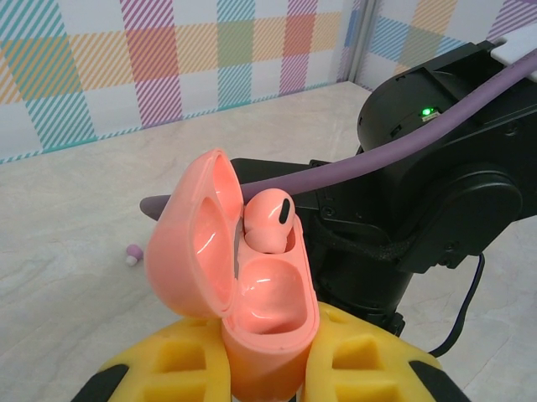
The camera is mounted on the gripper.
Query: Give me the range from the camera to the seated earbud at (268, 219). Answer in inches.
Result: 4 in
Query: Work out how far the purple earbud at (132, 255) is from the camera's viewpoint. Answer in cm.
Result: 39 cm
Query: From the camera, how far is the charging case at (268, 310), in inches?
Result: 3 in
